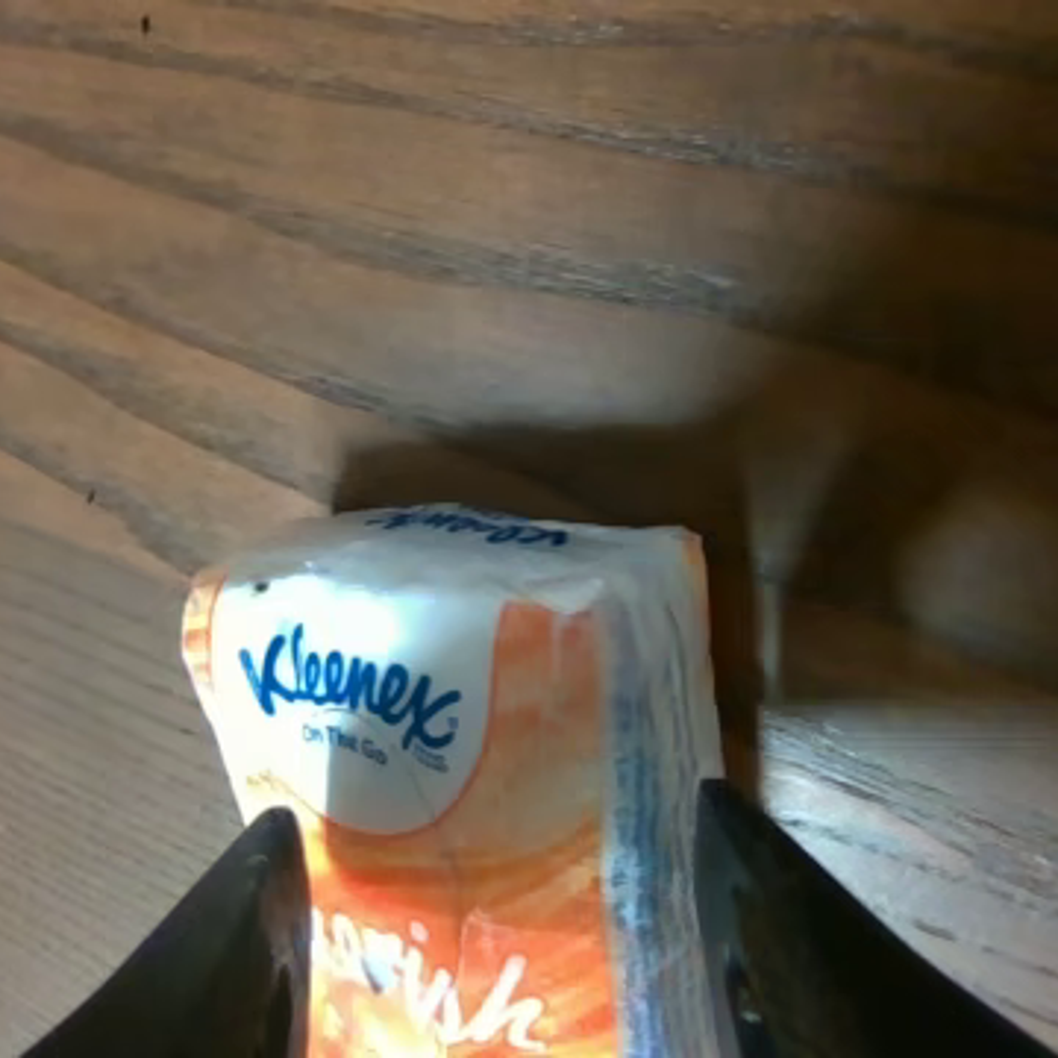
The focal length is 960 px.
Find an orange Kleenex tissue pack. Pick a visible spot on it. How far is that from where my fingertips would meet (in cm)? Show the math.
Where the fingertips would meet: at (471, 874), depth: about 9.5 cm
Orange Kleenex tissue pack: at (445, 656), depth: about 8.9 cm
Forward = object depth - fingertip depth = 8.9 - 9.5 = -0.6 cm
Right of the fingertips: about -0.2 cm
Down from the fingertips: about -2.3 cm
Total distance = sqrt(forward^2 + right^2 + down^2) = sqrt((-0.6)^2 + (-0.2)^2 + (-2.3)^2) = 2.4 cm
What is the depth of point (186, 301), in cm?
12.6
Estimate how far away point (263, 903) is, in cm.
7.1
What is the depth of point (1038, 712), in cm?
9.5
